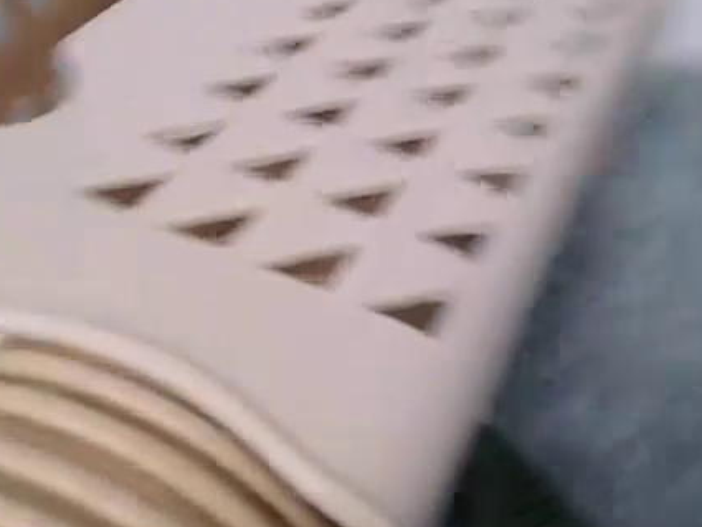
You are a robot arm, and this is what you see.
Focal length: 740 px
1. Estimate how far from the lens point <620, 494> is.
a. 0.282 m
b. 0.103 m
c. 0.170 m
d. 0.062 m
c. 0.170 m
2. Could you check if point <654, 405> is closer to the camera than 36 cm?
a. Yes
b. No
a. Yes
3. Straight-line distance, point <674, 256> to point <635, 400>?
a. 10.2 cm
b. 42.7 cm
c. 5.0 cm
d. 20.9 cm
c. 5.0 cm
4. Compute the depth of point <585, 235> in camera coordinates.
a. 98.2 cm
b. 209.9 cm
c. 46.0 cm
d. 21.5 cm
d. 21.5 cm
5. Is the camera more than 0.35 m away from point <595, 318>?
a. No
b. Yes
a. No
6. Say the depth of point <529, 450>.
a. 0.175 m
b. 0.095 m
a. 0.175 m
